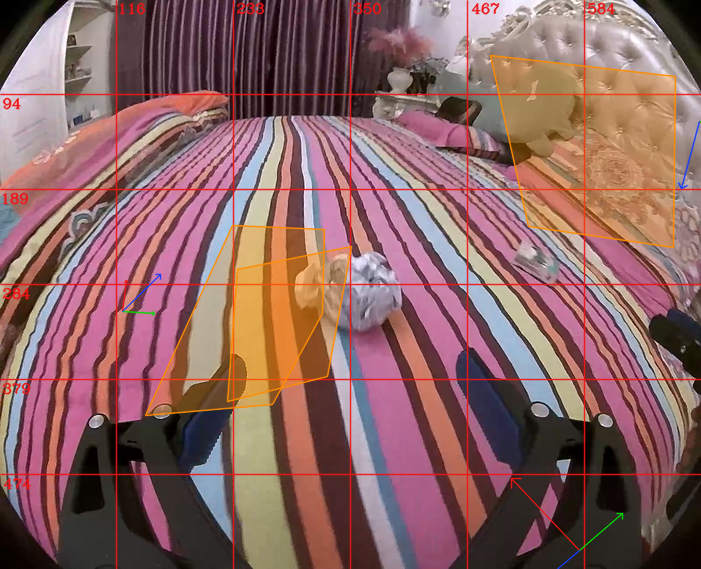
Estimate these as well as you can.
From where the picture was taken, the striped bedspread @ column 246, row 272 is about 26 cm away.
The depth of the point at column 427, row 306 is 25 cm.
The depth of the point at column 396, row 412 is 17 cm.
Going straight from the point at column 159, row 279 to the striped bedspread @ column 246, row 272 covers 10 cm.
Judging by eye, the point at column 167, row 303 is 22 cm from the camera.
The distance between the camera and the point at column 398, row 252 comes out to 31 cm.
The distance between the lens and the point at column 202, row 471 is 12 cm.
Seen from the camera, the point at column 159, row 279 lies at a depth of 24 cm.
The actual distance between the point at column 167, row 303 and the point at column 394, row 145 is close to 74 cm.
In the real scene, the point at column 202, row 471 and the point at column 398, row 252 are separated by 29 cm, point to point.
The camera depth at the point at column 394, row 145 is 73 cm.
